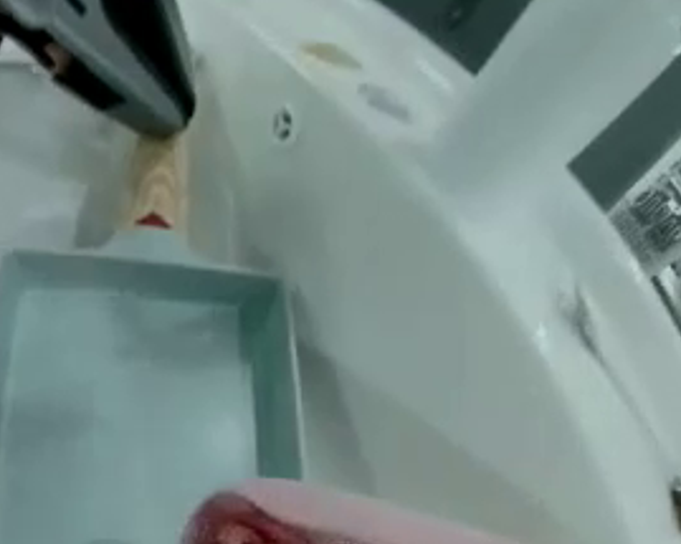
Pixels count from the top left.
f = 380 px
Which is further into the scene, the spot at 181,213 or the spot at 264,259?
The spot at 264,259.
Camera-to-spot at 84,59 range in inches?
5 in.
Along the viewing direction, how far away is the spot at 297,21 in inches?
11 in.
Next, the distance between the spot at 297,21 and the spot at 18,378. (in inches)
12 in.
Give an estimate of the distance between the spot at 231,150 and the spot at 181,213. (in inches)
3 in.
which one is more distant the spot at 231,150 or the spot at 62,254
The spot at 231,150.
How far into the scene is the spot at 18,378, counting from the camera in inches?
6 in.
